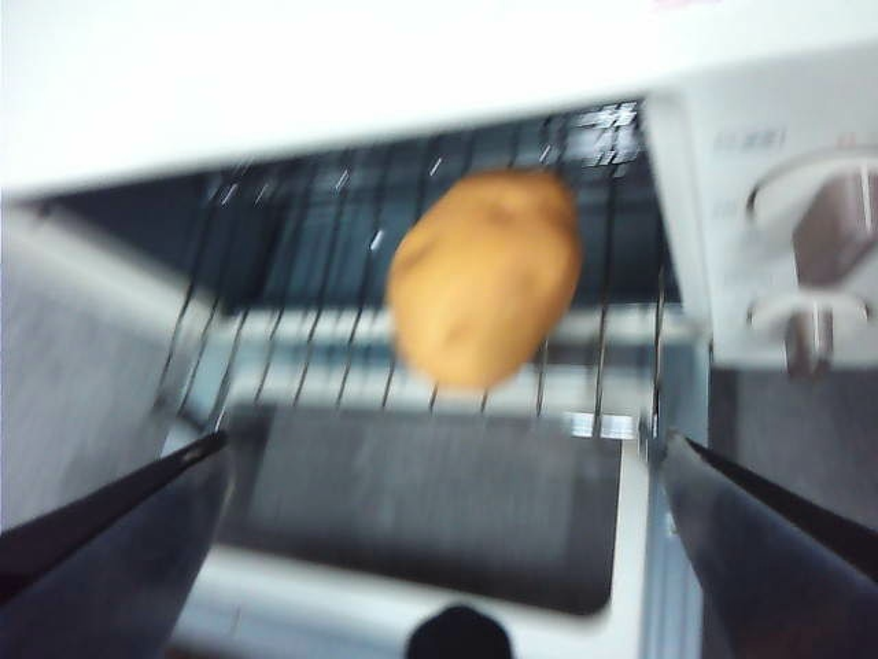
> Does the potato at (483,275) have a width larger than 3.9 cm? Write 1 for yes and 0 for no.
1
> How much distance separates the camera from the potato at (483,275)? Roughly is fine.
The potato at (483,275) sits about 19 cm away.
